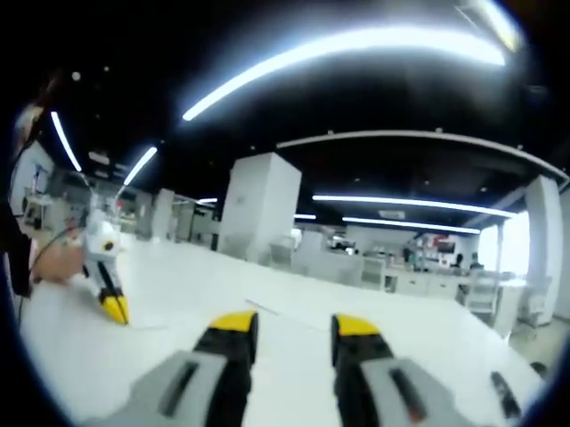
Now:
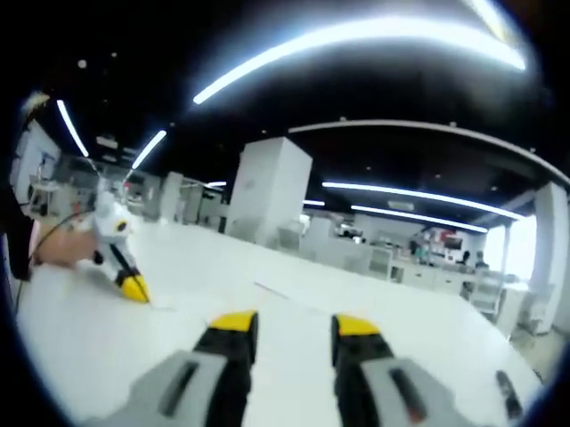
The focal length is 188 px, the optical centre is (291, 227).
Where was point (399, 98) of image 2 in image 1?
[385, 107]
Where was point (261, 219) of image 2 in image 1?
[252, 235]
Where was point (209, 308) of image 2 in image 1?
[202, 325]
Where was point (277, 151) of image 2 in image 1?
[266, 167]
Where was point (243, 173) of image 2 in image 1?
[233, 189]
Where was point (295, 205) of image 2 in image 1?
[285, 219]
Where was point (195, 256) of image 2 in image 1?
[187, 274]
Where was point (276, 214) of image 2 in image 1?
[267, 230]
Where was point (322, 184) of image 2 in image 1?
[313, 197]
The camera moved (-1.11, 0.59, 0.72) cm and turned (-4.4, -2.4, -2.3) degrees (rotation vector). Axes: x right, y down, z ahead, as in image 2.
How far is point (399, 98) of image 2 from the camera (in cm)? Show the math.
Same point in image 1: (385, 107)
Lens distortion: too large to triangulate
Estimated depth ≈ 174.1 cm
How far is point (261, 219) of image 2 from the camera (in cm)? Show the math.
Same point in image 1: (252, 235)
Lens distortion: small
Without the rotation = (252, 235) rotated by (4.4, 2.4, 2.3) degrees = (260, 219)
Disparity in x = 260 - 261 = -1 px, too small to triangulate
Estimated depth ≈ 282.8 cm
